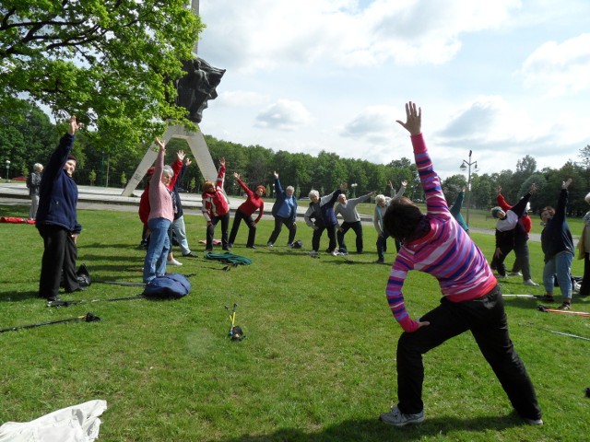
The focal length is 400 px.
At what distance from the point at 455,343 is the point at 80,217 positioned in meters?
16.5

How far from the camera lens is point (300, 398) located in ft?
12.3

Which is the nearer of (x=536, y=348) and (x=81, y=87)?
(x=536, y=348)

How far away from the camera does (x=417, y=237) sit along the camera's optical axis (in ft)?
10.1

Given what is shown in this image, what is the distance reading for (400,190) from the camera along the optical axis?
10453 mm

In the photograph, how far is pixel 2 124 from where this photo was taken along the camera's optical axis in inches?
1204

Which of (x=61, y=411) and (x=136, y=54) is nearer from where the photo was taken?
(x=61, y=411)

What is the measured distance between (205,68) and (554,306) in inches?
1016

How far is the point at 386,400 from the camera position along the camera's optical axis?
150 inches

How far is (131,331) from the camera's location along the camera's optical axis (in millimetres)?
5070

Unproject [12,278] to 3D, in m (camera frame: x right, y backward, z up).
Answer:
(-5.11, -7.18, -1.04)

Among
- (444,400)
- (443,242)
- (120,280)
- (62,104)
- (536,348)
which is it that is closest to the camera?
(443,242)

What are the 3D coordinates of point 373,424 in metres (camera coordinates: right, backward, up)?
(0.67, -3.37, -1.73)

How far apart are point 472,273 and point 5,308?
5.96 meters

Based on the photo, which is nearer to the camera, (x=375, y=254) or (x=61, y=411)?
(x=61, y=411)

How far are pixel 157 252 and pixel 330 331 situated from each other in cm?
349

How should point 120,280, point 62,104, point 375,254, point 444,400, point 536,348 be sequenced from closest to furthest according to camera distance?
point 444,400
point 536,348
point 120,280
point 375,254
point 62,104

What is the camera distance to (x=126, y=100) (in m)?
18.2

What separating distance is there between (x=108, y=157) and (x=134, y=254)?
7460 cm

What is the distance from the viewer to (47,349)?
435 cm

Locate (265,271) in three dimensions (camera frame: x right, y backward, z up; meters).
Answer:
(-0.72, -9.55, -1.21)

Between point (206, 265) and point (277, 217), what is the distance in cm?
531

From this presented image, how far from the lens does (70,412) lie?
10.3ft
